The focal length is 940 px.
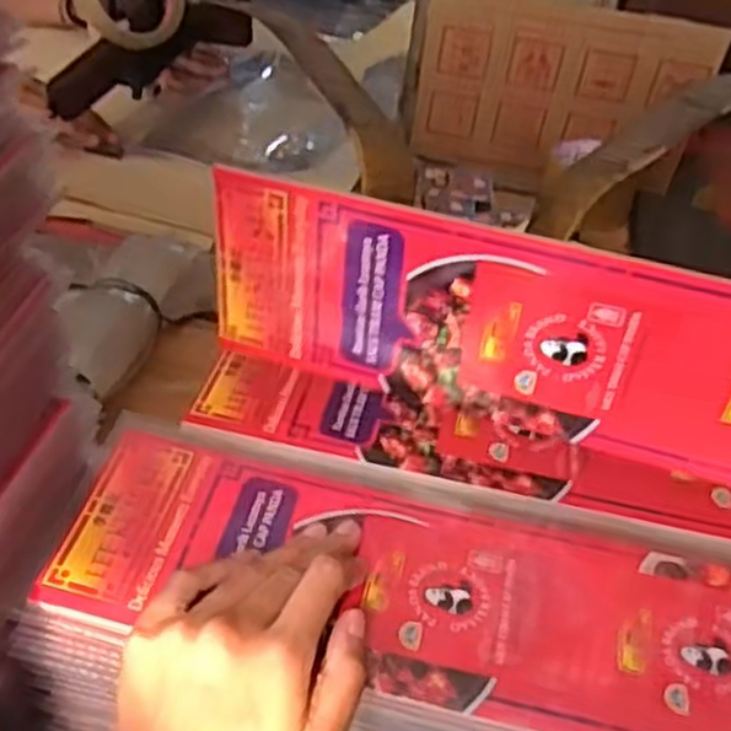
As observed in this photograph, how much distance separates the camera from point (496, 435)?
481 mm

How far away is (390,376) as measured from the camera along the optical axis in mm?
462

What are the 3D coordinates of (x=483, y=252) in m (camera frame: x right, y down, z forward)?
(0.050, -0.048, 0.405)

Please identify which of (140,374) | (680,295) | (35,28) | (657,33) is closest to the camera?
(680,295)

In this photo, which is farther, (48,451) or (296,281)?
(296,281)

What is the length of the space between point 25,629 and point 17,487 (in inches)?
2.34

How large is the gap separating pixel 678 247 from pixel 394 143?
26.9cm

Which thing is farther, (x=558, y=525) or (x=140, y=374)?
(x=140, y=374)

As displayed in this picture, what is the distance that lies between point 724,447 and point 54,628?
300mm

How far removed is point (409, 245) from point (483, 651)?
0.174 m

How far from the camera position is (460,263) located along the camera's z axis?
0.411 metres

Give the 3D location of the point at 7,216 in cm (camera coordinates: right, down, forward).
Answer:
(-13.2, -5.5, 34.2)

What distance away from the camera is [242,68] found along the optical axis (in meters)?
1.039

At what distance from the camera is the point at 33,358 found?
1.262 ft

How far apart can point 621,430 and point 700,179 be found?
23.80 inches

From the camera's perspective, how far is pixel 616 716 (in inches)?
14.43

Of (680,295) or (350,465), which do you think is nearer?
(680,295)

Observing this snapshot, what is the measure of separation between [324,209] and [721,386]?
185 millimetres

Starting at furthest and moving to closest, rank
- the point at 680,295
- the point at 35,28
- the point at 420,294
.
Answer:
the point at 35,28, the point at 420,294, the point at 680,295

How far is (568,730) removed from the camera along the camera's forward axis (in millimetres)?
364

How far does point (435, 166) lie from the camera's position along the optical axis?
2.984 ft

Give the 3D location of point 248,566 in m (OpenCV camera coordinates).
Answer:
(-0.049, 0.085, 0.390)

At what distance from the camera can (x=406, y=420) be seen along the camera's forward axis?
18.96 inches
